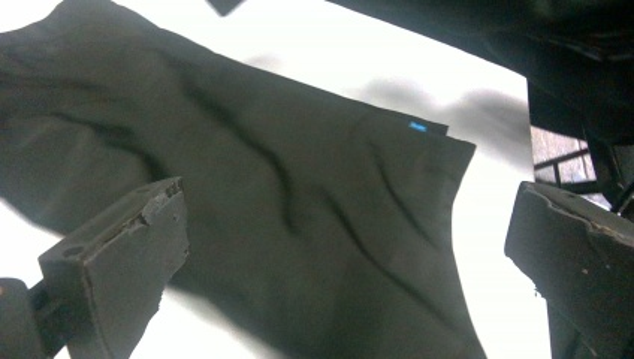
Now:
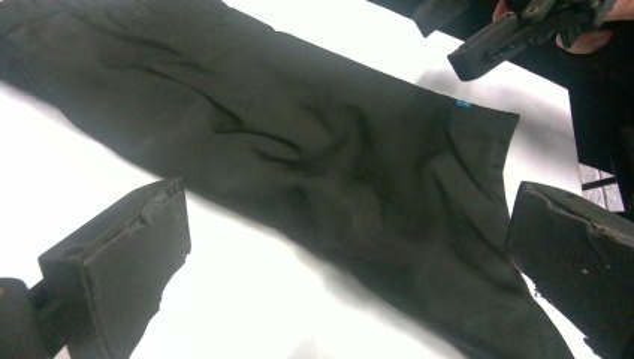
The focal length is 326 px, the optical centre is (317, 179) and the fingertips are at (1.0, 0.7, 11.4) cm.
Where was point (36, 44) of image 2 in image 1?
out of view
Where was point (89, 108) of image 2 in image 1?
out of view
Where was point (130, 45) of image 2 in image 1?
[44, 90]
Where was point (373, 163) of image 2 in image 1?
[303, 207]
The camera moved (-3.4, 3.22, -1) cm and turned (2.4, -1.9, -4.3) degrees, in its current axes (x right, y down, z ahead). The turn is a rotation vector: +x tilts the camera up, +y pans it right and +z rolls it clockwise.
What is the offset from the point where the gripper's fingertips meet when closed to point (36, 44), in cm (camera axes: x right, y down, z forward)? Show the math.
Same point in image 1: out of view, so can't triangulate
Estimated depth ≈ 19.3 cm
Right of the camera ≈ -16.8 cm
Down from the camera ≈ -8.1 cm
Offset = (right, down, depth) - fingertips = (-16.8, -8.1, 19.3) - (1.0, 0.7, 11.4) = (-17.8, -8.8, 7.9) cm
If I closed now, would that point be between the fingertips? no
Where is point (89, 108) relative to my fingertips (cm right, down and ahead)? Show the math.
Same point in image 1: out of view, so can't triangulate
Estimated depth ≈ 18.5 cm
Right of the camera ≈ -13.1 cm
Down from the camera ≈ -4.1 cm
Offset = (right, down, depth) - fingertips = (-13.1, -4.1, 18.5) - (1.0, 0.7, 11.4) = (-14.1, -4.8, 7.1) cm
If I closed now, would that point be between the fingertips? no
